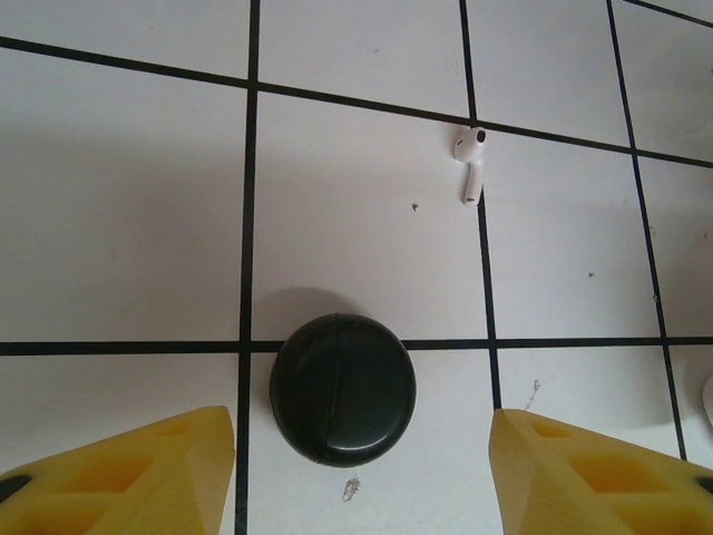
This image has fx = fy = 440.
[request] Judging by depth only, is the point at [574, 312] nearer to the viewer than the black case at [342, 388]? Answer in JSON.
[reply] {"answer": false}
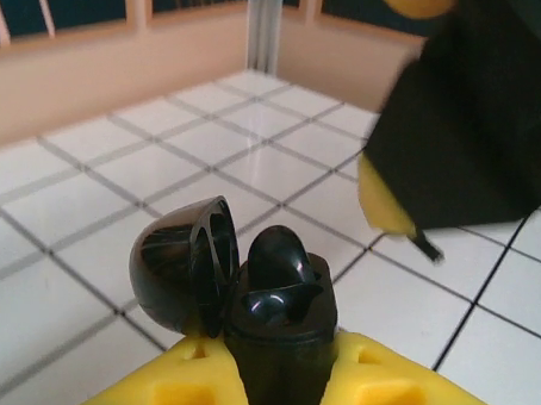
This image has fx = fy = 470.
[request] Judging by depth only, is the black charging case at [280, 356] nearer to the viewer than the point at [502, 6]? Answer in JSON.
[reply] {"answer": true}
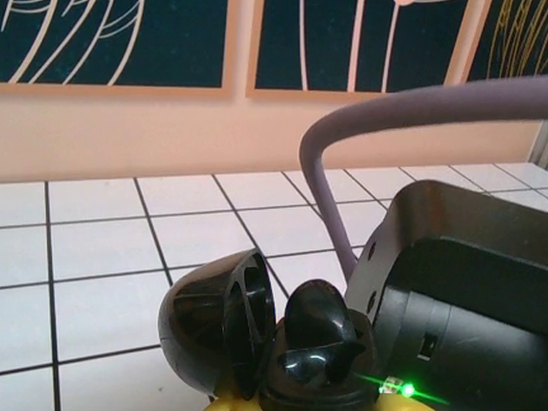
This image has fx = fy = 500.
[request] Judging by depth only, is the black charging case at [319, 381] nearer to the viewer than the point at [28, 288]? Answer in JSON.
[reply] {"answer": true}
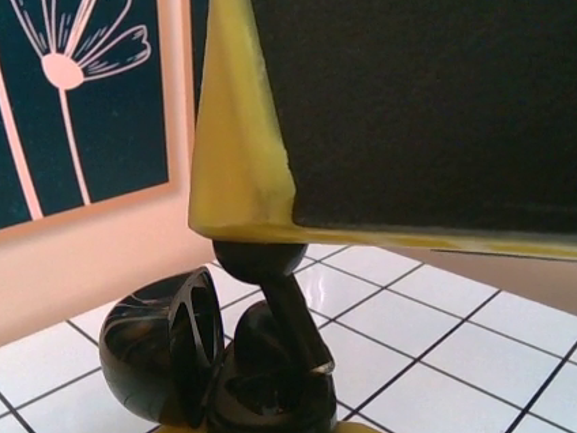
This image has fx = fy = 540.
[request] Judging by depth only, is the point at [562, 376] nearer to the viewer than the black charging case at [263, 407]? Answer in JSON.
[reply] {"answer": false}
